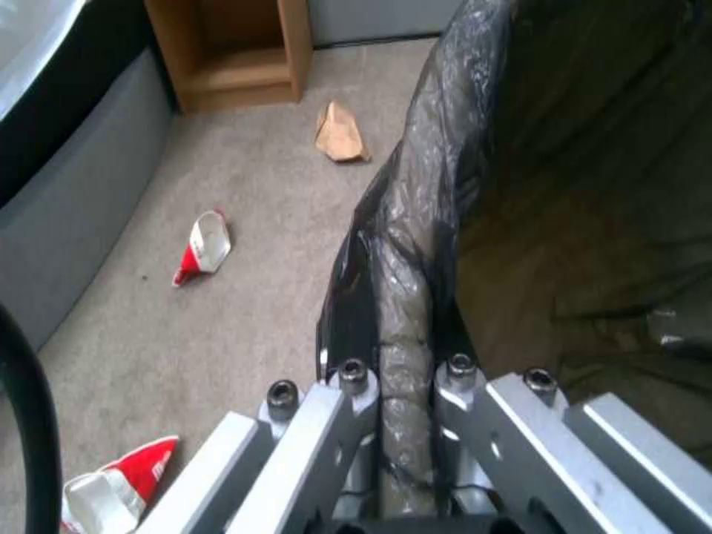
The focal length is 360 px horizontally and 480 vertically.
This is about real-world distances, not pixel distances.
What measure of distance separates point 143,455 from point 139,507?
0.175 feet

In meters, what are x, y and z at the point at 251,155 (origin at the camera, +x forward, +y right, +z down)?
(1.002, -0.284, -0.246)

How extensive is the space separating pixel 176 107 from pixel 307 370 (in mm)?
923

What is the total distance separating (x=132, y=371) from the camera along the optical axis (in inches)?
26.19

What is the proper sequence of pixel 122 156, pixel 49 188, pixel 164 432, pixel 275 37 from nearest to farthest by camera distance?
pixel 164 432 → pixel 49 188 → pixel 122 156 → pixel 275 37

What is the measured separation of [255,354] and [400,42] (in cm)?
103.7

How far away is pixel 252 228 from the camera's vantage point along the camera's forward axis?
838 mm

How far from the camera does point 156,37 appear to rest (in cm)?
101.5

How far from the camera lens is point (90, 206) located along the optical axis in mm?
794

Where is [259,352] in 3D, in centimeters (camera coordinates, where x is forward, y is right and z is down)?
(65.4, -16.8, 10.5)

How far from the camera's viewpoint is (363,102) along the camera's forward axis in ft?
3.60

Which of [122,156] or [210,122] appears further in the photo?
[210,122]

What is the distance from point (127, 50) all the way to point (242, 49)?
0.43 m

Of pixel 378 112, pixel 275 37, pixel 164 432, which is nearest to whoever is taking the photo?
pixel 164 432

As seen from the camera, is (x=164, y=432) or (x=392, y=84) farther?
(x=392, y=84)

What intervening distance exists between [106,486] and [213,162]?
696mm

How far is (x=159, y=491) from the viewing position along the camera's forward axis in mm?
539

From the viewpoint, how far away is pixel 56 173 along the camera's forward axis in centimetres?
71.9

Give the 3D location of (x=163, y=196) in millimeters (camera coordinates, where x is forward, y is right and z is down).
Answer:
(945, -496, -152)

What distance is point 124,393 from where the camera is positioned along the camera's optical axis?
644mm

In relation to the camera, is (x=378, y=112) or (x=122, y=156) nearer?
(x=122, y=156)

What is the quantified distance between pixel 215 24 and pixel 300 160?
1.994 ft

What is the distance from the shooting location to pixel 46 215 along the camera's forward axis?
2.300 feet
